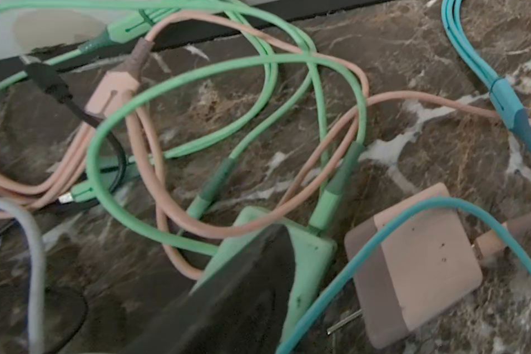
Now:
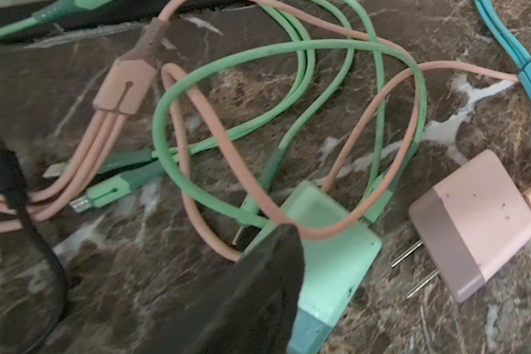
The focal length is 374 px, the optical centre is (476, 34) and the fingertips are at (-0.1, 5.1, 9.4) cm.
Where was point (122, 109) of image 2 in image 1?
[106, 114]
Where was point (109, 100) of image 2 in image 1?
[96, 106]
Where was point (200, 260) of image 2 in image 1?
[145, 260]
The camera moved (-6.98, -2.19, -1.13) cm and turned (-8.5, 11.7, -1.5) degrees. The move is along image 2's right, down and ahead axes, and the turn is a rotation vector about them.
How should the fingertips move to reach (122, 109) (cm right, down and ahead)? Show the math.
Same point in image 1: (106, 114)
Lens distortion: small
With the camera's turn undone = (106, 114) rotated by (8.5, -11.7, 1.5) degrees = (-76, 58)
Parallax in x = -76 − 122 = -198 px
Pixels from centre = -76 − 476 = -552 px
Depth = (focal length × move right − pixels from centre × move ahead) / parallax = (374 × (-6.98) − (-552) × (-1.13)) / (-198) = (-2610.52 − 623.76) / (-198) = -3234.28 / (-198) = 16.3 cm
Right of the camera ≈ -15.5 cm
Down from the camera ≈ 3.1 cm
Offset = (right, down, depth) − fingertips = (-15.5, 3.1, 16.3) − (-0.1, 5.1, 9.4) = (-15.4, -2.0, 6.9) cm
Is that point where the fingertips would close? no
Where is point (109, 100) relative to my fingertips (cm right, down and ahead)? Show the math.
Same point in image 1: (96, 106)
Lens distortion: small
With the camera's turn undone = (96, 106) rotated by (8.5, -11.7, 1.5) degrees = (-94, 48)
Parallax in x = -94 − 109 = -203 px
Pixels from centre = -94 − 476 = -570 px
Depth = (focal length × move right − pixels from centre × move ahead) / parallax = (374 × (-6.98) − (-570) × (-1.13)) / (-203) = (-2610.52 − 644.1) / (-203) = -3254.62 / (-203) = 16.0 cm
Right of the camera ≈ -15.8 cm
Down from the camera ≈ 2.6 cm
Offset = (right, down, depth) − fingertips = (-15.8, 2.6, 16.0) − (-0.1, 5.1, 9.4) = (-15.7, -2.5, 6.6) cm
Is that point where the fingertips would close? no
